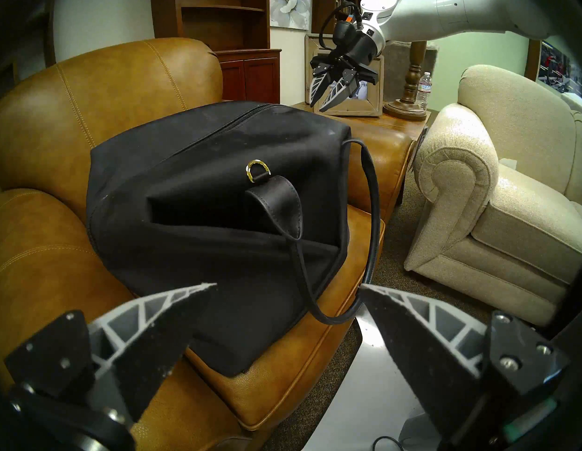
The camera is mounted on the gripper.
<question>Seen from the camera, which is farther off, the spot at pixel (265, 427) or the spot at pixel (467, 53)?</question>
<answer>spot at pixel (467, 53)</answer>
<question>Seen from the camera, which is farther off, the spot at pixel (376, 72) or the spot at pixel (426, 140)?</question>
<answer>spot at pixel (426, 140)</answer>
<question>Seen from the camera, which is farther off, the spot at pixel (230, 93) or the spot at pixel (276, 389)?</question>
<answer>spot at pixel (230, 93)</answer>
<question>Need depth of the spot at pixel (161, 31) from the camera. Report lengths in millimetres. Digits only.</question>
<answer>1202</answer>
